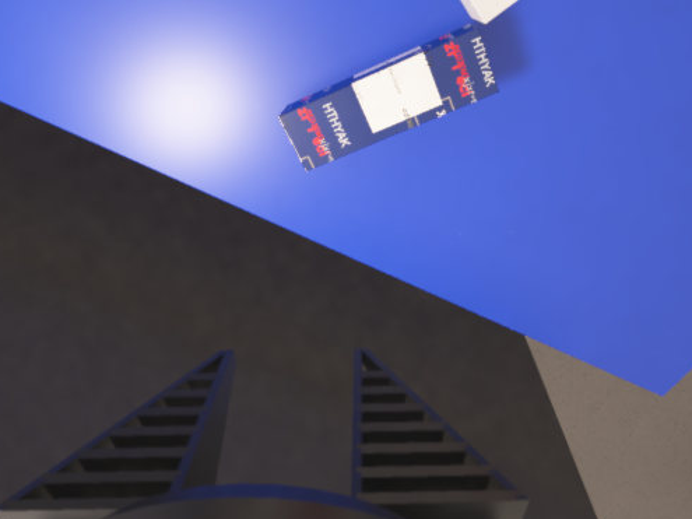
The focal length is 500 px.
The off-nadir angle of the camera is 31°.
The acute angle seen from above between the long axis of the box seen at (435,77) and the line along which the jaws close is 23°.
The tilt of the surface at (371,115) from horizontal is 0°.
